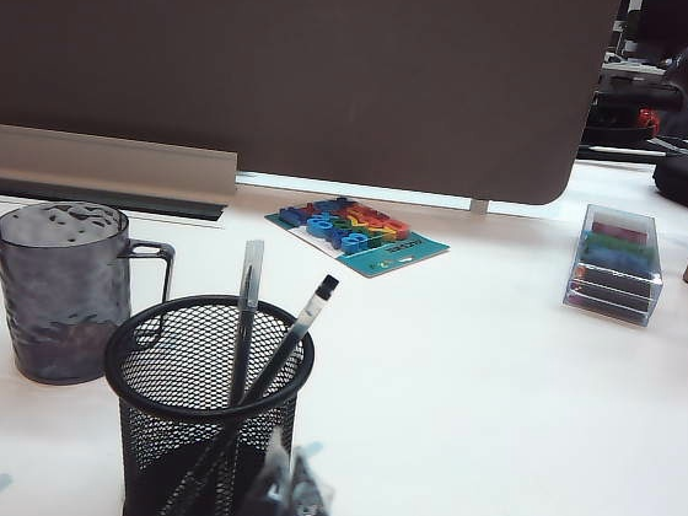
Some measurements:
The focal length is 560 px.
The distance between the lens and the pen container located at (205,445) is 226 millimetres.
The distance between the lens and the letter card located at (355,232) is 614 millimetres.
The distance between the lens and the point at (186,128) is 713 millimetres.
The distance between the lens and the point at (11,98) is 705 millimetres.
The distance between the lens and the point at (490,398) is 396 millimetres.
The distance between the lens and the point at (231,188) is 700 millimetres.
